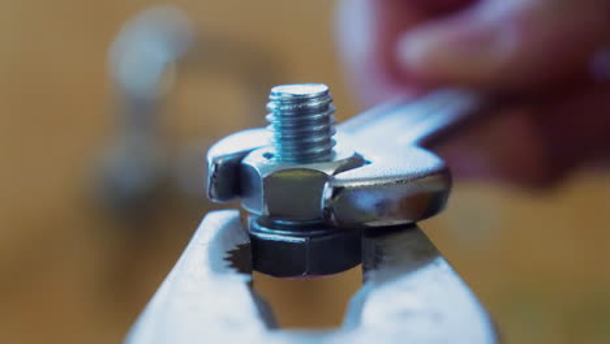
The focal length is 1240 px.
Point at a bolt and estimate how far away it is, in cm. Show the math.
Location: (301, 123)
Edge pixels: (296, 84), (308, 162)
Span in pixels = √((308 − 296)² + (162 − 84)²) = 79 px
Actual span ≈ 1.1 cm
Distance = focal length × actual span ÷ span in pixels = 1240 × 1.1 ÷ 79 = 17.3 cm
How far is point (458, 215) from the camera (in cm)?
37.9
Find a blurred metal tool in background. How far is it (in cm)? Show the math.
Location: (146, 99)
Edge pixels: (120, 214), (193, 29)
Span in pixels = √((193 − 120)² + (214 − 29)²) = 199 px
Actual span ≈ 5.9 cm
Distance = focal length × actual span ÷ span in pixels = 1240 × 5.9 ÷ 199 = 36.8 cm
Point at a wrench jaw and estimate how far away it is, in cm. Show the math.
Location: (389, 190)
Edge pixels: (323, 206), (450, 175)
Span in pixels = √((450 − 323)² + (206 − 175)²) = 131 px
Actual span ≈ 1.7 cm
Distance = focal length × actual span ÷ span in pixels = 1240 × 1.7 ÷ 131 = 16.1 cm
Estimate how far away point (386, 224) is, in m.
0.160
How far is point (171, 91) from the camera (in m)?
0.363
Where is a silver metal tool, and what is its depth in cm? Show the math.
Location: (331, 177)
Edge pixels: (211, 198), (480, 102)
Span in pixels = √((480 − 211)² + (198 − 102)²) = 286 px
Actual span ≈ 3.7 cm
Distance = focal length × actual span ÷ span in pixels = 1240 × 3.7 ÷ 286 = 16.0 cm
